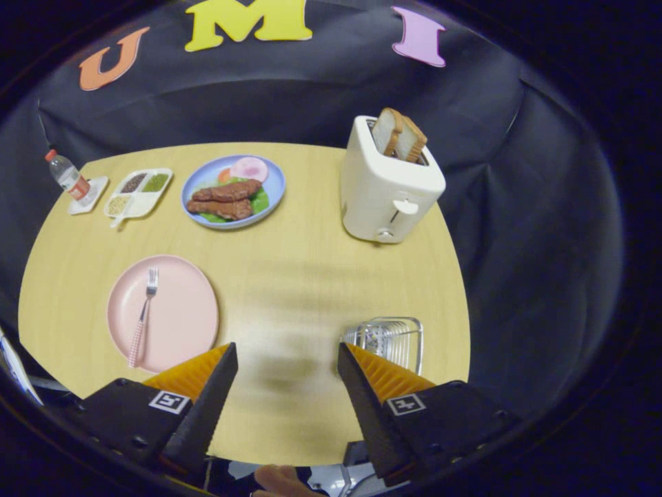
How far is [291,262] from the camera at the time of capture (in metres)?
0.360

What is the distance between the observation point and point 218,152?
0.468m

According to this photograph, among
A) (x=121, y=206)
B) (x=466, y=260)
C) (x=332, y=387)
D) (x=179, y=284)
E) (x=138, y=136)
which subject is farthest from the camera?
(x=466, y=260)

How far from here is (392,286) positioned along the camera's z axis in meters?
0.374

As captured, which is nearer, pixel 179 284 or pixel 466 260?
pixel 179 284

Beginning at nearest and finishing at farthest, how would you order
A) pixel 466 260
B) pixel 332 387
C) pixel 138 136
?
pixel 332 387
pixel 138 136
pixel 466 260

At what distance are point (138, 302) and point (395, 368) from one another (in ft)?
1.227

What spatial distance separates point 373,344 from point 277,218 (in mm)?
299

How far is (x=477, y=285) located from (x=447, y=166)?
0.561 metres

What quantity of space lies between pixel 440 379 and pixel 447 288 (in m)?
0.202

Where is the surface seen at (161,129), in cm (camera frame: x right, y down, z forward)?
(-50.9, -44.5, 43.8)

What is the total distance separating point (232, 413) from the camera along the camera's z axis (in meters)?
0.202

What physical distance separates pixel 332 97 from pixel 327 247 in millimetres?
481

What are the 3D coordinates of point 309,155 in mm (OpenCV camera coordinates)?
(-45, -268, 514)

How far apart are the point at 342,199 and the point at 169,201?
362 millimetres

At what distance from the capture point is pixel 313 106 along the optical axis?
0.498 m

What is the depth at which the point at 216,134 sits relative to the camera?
524 millimetres

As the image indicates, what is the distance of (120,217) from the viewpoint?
11.69 inches

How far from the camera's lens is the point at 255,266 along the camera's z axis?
1.123 feet

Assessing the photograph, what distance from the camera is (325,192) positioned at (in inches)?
18.05

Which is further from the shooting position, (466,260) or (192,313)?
(466,260)

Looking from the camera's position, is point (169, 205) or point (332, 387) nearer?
point (332, 387)

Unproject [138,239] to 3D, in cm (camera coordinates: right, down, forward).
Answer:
(-36.9, -2.3, 31.0)
